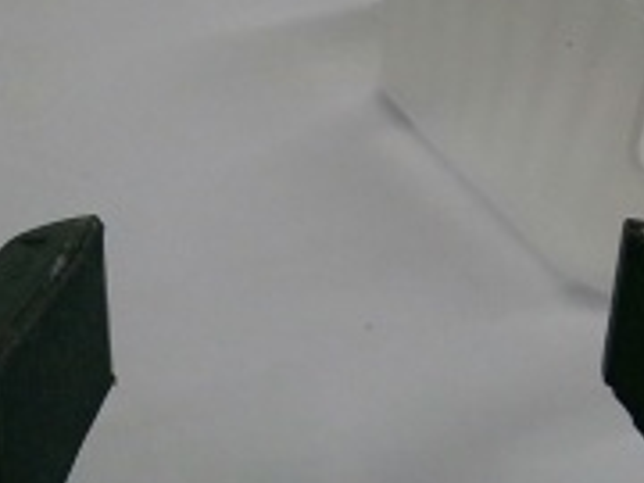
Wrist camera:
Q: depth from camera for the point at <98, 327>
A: 94 mm, roughly.
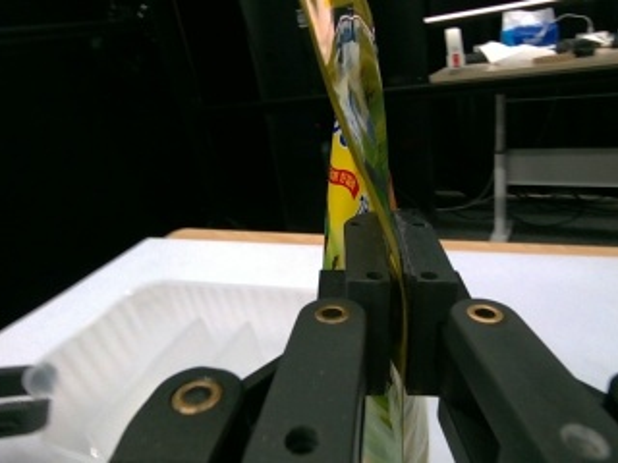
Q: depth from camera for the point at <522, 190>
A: 1878 mm, roughly.
